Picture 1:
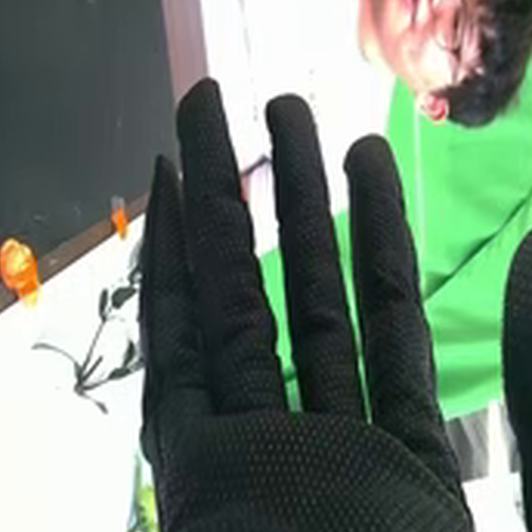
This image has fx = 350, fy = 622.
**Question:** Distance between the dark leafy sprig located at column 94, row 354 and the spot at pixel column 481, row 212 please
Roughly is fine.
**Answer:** About 150 cm.

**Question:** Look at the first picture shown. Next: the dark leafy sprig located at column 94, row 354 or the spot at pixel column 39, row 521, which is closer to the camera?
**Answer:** The spot at pixel column 39, row 521.

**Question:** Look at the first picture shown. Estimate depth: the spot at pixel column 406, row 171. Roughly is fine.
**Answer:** About 136 cm.

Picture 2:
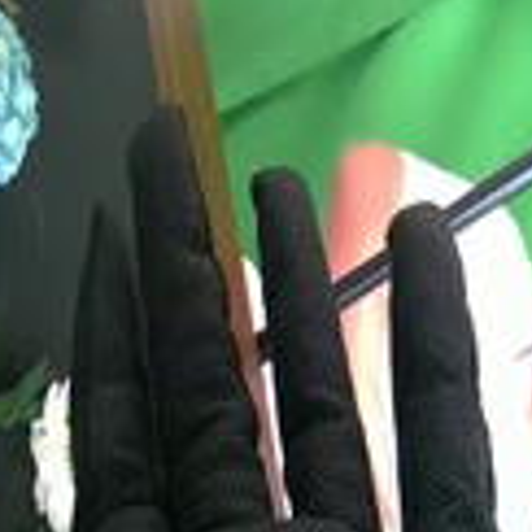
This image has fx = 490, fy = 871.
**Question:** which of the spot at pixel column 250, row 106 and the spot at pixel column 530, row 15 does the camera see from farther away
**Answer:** The spot at pixel column 250, row 106.

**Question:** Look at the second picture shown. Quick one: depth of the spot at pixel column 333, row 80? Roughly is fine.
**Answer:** About 148 cm.

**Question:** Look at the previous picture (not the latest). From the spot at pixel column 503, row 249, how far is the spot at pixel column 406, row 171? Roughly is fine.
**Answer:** About 44 cm.

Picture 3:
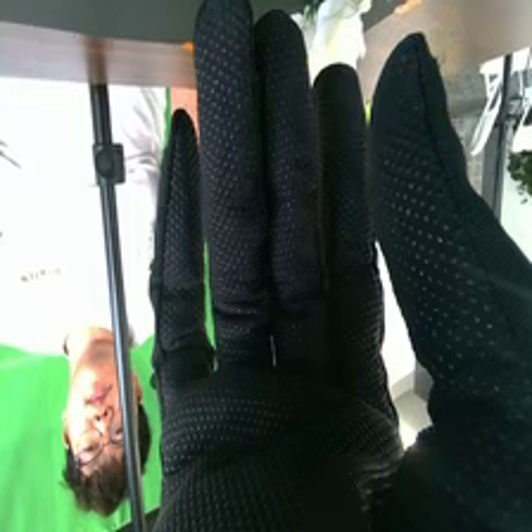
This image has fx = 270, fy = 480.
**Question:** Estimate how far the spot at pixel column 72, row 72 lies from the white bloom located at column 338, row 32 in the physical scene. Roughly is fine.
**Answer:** About 28 cm.

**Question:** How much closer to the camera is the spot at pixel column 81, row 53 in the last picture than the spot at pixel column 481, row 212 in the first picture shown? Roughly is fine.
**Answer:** 109 cm.

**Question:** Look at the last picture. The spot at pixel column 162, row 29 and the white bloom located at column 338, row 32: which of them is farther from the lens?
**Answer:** The spot at pixel column 162, row 29.

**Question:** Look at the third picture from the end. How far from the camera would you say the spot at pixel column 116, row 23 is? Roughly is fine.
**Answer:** About 27 cm.

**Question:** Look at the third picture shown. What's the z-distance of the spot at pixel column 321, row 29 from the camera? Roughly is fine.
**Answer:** About 18 cm.

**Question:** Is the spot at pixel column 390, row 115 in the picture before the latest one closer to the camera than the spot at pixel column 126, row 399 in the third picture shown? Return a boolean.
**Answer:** False

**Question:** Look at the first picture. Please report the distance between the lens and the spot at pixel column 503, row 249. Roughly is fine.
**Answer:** About 134 cm.

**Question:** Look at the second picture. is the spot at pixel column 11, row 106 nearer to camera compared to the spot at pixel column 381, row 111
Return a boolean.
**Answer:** True

